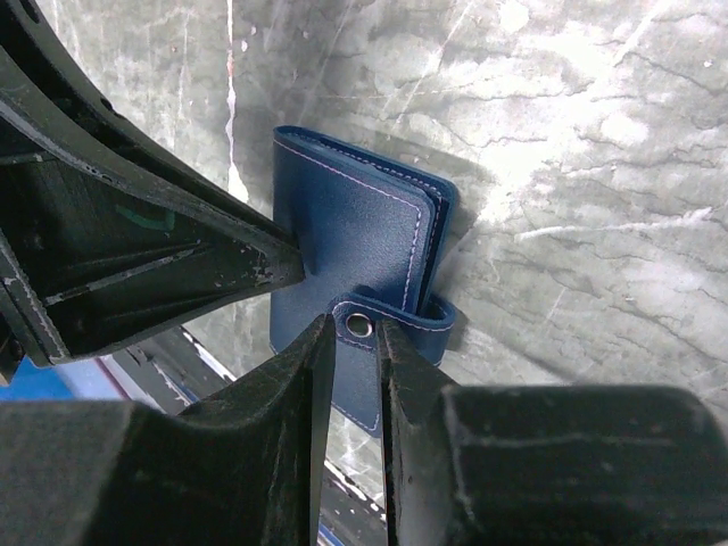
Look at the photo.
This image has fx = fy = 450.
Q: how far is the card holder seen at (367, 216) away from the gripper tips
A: 3.5 centimeters
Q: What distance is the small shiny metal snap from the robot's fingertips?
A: 0.6 centimeters
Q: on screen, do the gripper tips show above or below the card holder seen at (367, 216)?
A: below
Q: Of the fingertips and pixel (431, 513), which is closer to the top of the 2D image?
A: the fingertips
